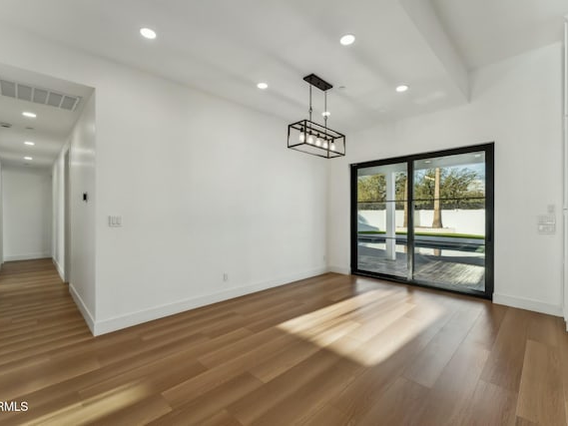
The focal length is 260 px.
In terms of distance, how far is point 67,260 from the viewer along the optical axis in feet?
16.6

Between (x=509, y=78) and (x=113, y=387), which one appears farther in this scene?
(x=509, y=78)

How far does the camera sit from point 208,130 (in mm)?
3872

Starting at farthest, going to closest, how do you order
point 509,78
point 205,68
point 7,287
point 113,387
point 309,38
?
point 7,287 > point 509,78 > point 205,68 > point 309,38 > point 113,387

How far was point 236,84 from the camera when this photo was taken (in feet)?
11.9

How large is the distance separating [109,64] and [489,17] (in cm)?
436

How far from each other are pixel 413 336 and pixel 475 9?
3.63 metres

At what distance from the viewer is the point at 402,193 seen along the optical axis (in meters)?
5.19

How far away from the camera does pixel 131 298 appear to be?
3.12 m

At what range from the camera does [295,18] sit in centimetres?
245

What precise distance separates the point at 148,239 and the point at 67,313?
1612 millimetres

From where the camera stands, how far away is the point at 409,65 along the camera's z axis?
323 cm

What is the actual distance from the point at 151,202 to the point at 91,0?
199 centimetres

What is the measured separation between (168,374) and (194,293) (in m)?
1.59

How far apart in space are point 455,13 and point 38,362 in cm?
552

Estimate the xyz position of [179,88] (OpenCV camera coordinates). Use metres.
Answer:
(-1.43, -1.70, 3.55)

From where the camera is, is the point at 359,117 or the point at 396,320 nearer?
the point at 396,320

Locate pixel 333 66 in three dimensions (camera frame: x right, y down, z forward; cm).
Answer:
(60, -179, 324)

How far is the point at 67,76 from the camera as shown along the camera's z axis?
8.88ft

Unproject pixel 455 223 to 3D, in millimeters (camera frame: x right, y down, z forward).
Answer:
(2884, 183, 4556)

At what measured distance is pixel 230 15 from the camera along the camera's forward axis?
7.85 ft

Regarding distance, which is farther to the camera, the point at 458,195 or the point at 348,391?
the point at 458,195

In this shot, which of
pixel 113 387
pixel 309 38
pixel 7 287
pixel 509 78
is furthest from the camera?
pixel 7 287
